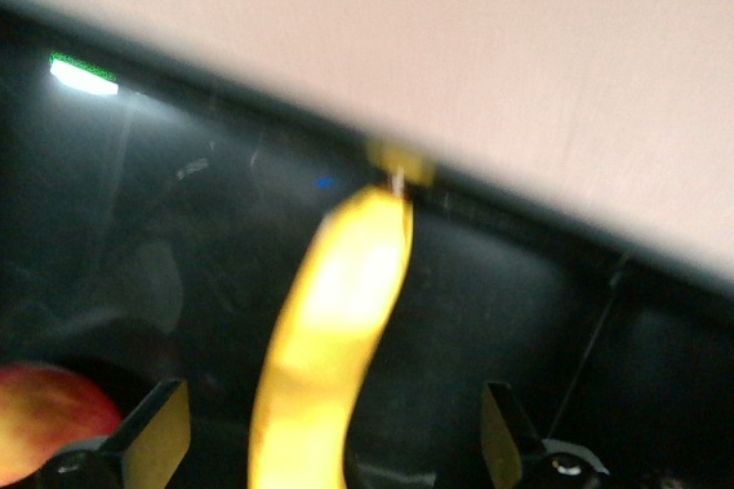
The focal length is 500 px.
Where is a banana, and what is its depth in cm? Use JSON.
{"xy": [330, 345], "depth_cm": 18.0}
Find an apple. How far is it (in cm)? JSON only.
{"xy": [19, 416], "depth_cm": 16.6}
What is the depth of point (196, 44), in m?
0.204
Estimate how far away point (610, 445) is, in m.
0.231
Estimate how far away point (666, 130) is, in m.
0.216
